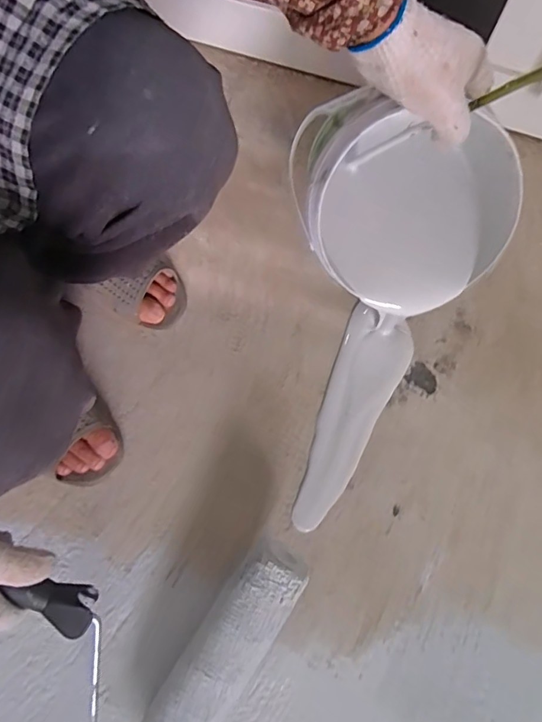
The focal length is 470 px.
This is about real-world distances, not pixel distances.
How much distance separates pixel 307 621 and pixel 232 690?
10.9cm

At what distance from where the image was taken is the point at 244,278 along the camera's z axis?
24.51 inches

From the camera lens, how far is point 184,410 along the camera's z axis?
22.69 inches

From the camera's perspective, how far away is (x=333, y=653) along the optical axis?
0.508 meters

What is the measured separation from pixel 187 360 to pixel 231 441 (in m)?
0.114

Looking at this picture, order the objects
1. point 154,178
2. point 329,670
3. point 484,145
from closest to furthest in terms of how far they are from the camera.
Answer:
1. point 154,178
2. point 484,145
3. point 329,670

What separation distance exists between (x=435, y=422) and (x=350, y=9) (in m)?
0.432

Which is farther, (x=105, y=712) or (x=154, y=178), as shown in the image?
(x=105, y=712)

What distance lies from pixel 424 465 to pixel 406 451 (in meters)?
0.025

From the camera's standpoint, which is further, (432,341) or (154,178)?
(432,341)

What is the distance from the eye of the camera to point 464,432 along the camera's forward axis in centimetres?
56.3

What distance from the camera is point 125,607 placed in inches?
20.51

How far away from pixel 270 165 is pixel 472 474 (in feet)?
1.610

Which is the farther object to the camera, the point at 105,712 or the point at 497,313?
the point at 497,313

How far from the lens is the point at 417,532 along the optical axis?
53.6 centimetres

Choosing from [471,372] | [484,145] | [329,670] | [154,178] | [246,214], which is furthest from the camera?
[246,214]

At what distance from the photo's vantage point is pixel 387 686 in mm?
498

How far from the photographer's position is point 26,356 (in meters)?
0.220

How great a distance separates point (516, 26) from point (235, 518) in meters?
0.719

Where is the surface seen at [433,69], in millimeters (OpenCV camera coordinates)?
(121, -218, 334)

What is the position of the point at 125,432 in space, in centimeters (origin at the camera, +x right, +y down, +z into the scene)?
(-16.9, 8.3, 56.8)

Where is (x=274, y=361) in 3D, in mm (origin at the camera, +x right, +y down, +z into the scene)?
(5, 0, 596)

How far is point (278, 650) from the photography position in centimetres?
50.5
